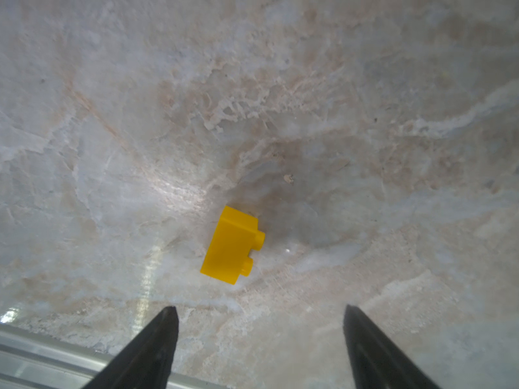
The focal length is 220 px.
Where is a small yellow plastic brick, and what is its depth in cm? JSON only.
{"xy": [237, 237], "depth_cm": 10.4}
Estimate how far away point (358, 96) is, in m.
0.098
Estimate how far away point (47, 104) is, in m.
0.102
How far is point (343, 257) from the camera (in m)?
0.124
